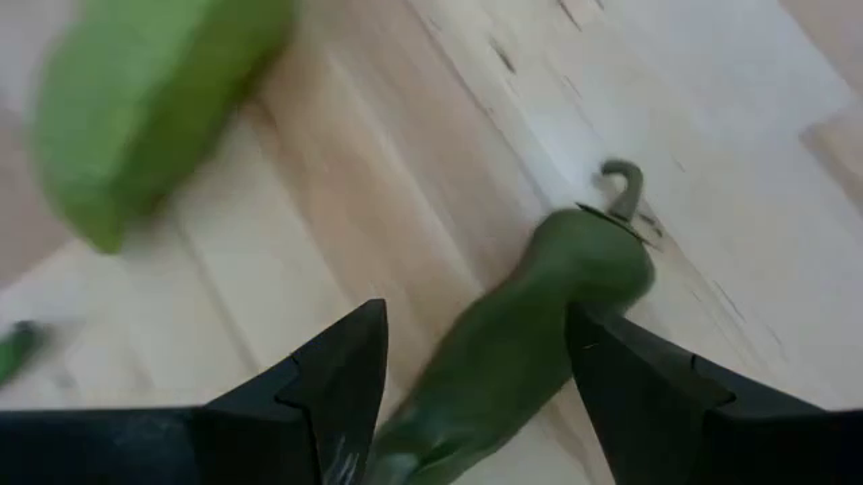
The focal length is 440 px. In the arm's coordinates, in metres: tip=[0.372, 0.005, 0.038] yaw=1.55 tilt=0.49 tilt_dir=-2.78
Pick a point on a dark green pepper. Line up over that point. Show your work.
Dark green pepper: at (519, 342)
Going straight down, the gripper lands at: (486, 314)
Offset right in the image ~ 0.009 m
Offset up in the image ~ -0.008 m
Image right, in the arm's axes = (cos(yaw), sin(yaw)) = (cos(1.55), sin(1.55)) = (0.021, 1.000)
Image up, in the arm's axes = (-sin(yaw), cos(yaw)) = (-1.000, 0.021)
Move = offset right * image right + offset up * image up = 0.009 * (0.021, 1.000) + (-0.008) * (-1.000, 0.021) = (0.008, 0.009) m
Target = tip + move = (0.372, 0.005) + (0.008, 0.009) = (0.380, 0.014) m
Length of the move = sqrt(0.008**2 + 0.009**2) = 0.012 m
Lined up to begin with (within 0.02 m)? 0.012 < 0.02, so yes
